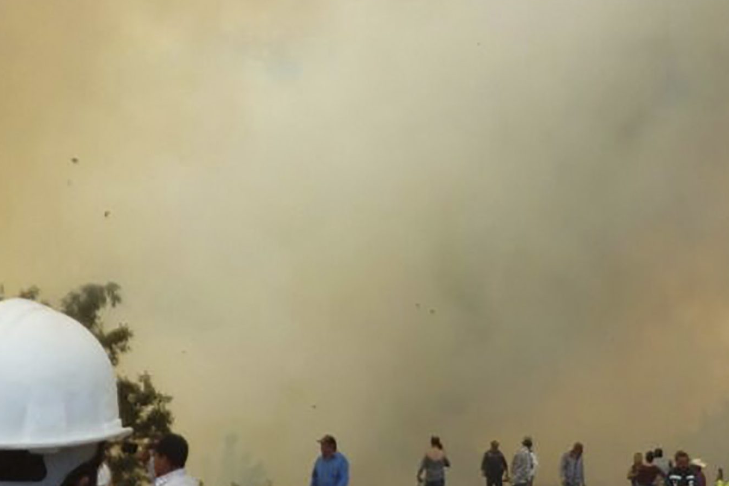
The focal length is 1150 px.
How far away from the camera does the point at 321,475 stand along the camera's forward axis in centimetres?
1448

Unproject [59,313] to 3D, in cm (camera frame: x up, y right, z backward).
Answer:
(-11, -47, -177)

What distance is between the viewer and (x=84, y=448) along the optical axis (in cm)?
163

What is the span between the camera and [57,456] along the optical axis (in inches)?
63.0

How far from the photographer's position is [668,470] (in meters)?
19.0

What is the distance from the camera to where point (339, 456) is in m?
14.5

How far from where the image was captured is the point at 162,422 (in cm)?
2509

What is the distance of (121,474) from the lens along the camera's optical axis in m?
25.3

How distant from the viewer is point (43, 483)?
1.57 metres

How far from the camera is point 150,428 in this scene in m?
24.7
